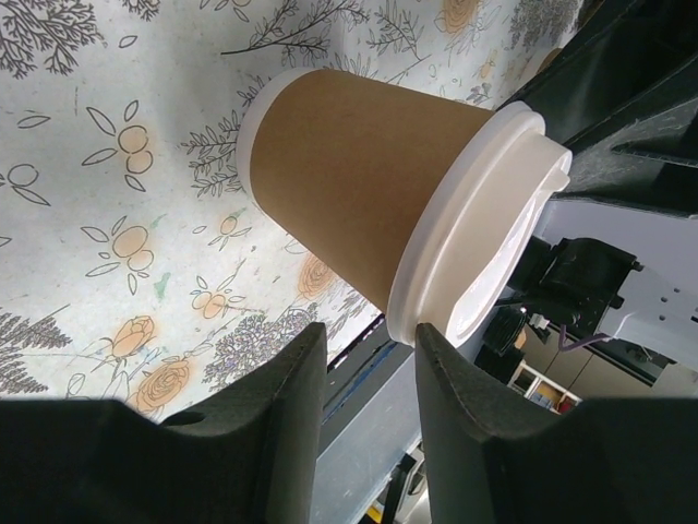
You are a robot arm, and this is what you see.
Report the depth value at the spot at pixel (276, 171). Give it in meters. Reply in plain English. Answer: The spot at pixel (276, 171) appears at a camera distance of 0.166 m.
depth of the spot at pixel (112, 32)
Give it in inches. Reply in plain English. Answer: In this image, the depth of the spot at pixel (112, 32) is roughly 5.1 in.
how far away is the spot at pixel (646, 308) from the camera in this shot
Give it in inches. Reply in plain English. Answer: Looking through the camera, the spot at pixel (646, 308) is about 16.3 in away.
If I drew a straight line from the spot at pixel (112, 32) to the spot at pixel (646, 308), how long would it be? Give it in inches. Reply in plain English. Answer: The Euclidean distance from the spot at pixel (112, 32) to the spot at pixel (646, 308) measures 17.8 in.
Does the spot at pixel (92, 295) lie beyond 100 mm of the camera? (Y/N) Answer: Y.
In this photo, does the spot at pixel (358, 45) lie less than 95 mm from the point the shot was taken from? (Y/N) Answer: N.
